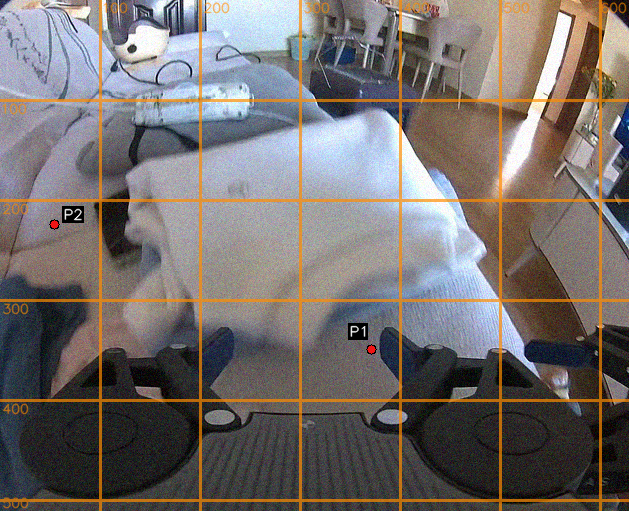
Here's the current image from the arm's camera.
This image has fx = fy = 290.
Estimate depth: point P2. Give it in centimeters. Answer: Point P2 appears at a camera distance of 30.4 centimetres.
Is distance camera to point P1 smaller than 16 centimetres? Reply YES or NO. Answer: NO.
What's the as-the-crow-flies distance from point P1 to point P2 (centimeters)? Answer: The estimated distance from point P2 to point P1 is 43.6 centimetres.
